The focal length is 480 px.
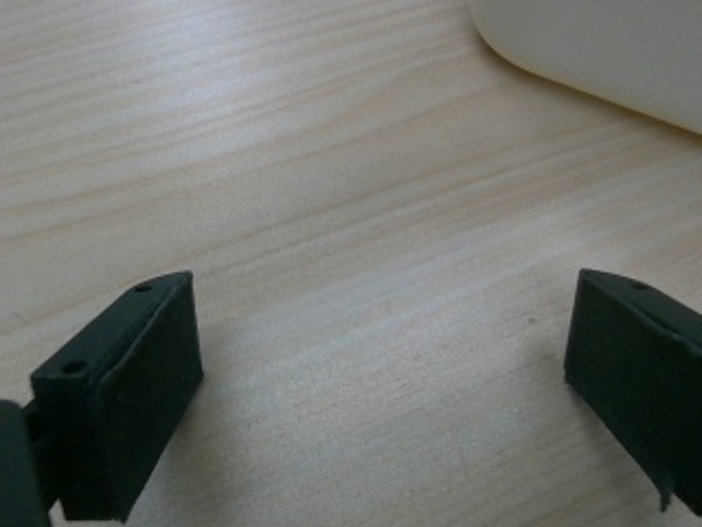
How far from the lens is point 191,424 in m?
0.097

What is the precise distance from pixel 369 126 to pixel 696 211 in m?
0.091

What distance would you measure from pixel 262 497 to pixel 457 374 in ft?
0.154

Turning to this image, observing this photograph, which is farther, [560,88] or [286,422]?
[560,88]

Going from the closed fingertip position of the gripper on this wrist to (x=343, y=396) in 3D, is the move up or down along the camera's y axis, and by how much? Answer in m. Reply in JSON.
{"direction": "down", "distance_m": 0.020}

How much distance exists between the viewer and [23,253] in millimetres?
116

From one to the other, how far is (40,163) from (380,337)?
0.343ft

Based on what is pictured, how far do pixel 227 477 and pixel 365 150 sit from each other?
8.9 centimetres

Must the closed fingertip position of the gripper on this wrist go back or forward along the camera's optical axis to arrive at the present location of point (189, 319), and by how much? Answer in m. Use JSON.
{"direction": "back", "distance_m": 0.030}

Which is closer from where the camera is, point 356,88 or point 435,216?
point 435,216

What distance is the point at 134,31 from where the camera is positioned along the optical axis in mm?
158

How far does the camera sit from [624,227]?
0.123 meters

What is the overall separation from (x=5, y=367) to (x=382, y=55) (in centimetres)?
13.4

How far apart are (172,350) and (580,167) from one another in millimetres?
115

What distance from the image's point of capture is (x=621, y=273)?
116 mm

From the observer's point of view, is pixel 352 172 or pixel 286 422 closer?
pixel 286 422

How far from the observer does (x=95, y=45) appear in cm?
15.5

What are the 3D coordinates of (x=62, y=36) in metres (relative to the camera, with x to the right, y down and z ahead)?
(-0.096, -0.076, 0.156)

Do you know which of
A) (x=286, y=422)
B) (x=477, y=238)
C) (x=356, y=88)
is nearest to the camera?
(x=286, y=422)

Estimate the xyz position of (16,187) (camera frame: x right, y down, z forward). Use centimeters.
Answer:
(-8.9, -2.0, 12.6)

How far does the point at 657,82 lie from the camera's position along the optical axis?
135mm

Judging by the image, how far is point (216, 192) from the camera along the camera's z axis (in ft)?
0.414

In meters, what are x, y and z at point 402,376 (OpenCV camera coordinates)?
(0.011, 0.024, 0.103)

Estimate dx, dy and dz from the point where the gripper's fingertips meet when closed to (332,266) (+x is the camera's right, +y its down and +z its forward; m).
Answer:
(-0.013, -0.007, 0.002)

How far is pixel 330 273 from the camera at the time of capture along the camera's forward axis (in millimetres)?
115

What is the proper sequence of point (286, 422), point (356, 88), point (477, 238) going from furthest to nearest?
point (356, 88) → point (477, 238) → point (286, 422)

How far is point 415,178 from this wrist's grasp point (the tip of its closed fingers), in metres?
0.035
